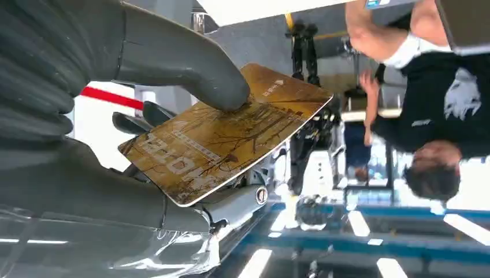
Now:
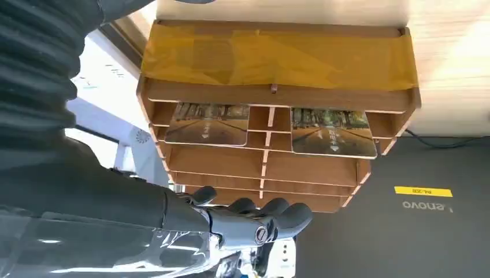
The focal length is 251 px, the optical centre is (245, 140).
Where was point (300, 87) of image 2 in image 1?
out of view
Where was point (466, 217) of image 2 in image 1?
out of view
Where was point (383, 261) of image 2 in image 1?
out of view
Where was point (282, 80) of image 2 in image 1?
out of view
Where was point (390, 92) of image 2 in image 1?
out of view
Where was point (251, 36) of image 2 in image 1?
out of view
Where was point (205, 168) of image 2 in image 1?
out of view
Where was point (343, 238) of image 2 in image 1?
out of view
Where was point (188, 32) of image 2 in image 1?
out of view
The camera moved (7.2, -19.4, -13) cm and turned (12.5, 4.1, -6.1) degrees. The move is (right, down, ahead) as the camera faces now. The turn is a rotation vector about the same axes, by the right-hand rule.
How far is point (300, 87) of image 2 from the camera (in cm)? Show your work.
In image 1: out of view, so can't triangulate
Estimated depth: about 18.2 cm
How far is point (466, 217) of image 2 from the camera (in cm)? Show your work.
In image 1: out of view, so can't triangulate
Estimated depth: about 32.8 cm
